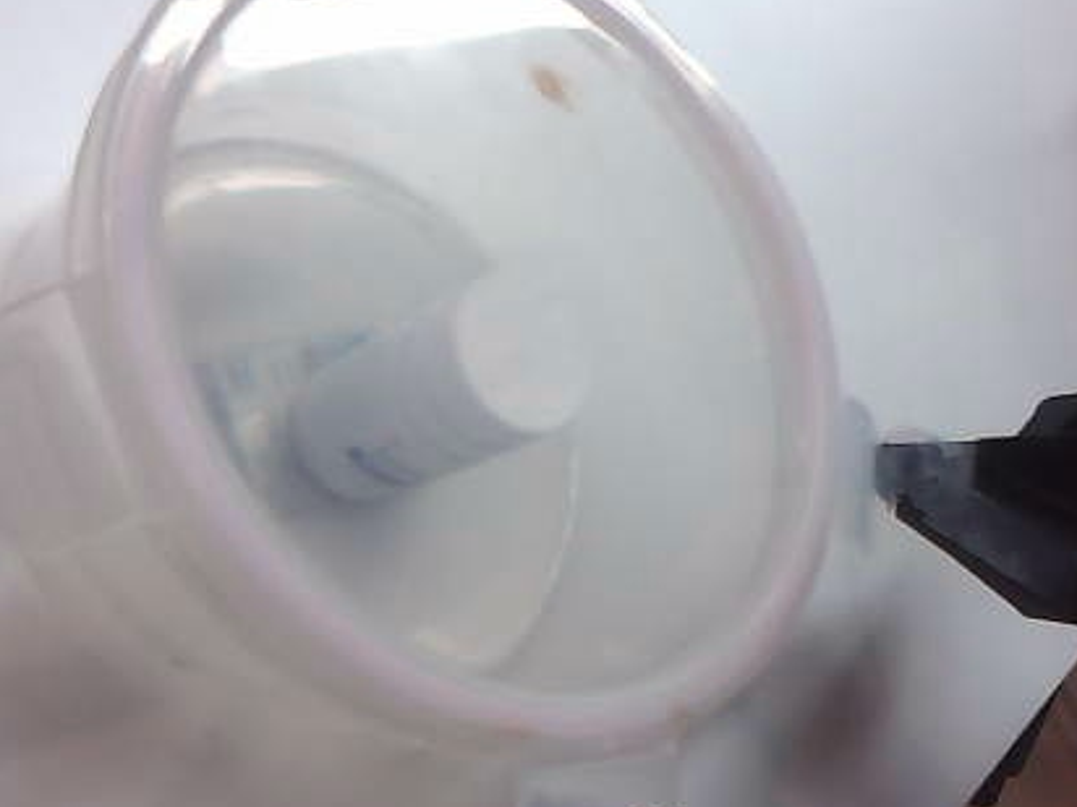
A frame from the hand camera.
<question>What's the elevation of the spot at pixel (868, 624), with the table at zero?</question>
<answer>0.0 centimeters.</answer>
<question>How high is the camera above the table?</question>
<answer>23.2 centimeters.</answer>
